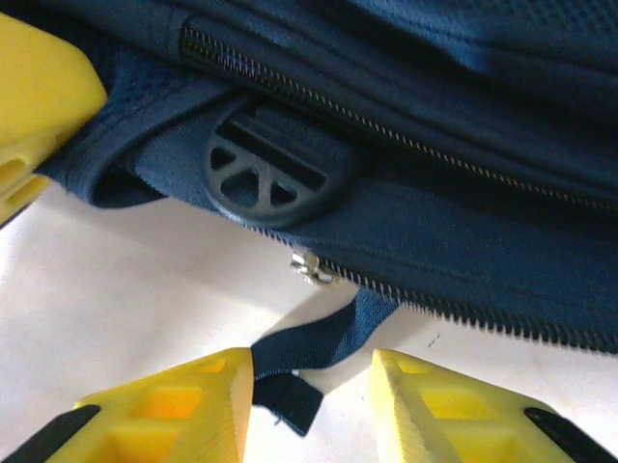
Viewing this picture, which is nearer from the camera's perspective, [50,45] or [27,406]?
[50,45]

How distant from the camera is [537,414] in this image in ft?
0.20

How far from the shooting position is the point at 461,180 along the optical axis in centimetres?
10.1

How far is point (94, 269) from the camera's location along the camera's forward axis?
214 mm

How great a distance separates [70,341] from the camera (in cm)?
22.2

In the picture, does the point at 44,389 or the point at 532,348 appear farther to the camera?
the point at 44,389

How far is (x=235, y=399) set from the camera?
0.247 feet

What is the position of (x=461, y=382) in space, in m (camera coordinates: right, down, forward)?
(0.030, 0.029, 0.073)

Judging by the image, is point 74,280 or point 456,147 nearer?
point 456,147

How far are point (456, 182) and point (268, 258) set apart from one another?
0.10m

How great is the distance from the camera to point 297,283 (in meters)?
0.18

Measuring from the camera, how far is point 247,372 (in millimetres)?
88

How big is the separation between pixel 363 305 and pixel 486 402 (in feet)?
0.31

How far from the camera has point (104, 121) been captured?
0.311ft

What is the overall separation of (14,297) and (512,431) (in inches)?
10.94

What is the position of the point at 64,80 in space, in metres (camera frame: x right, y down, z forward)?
(-0.055, -0.034, 0.084)

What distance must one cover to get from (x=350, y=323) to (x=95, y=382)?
0.519ft
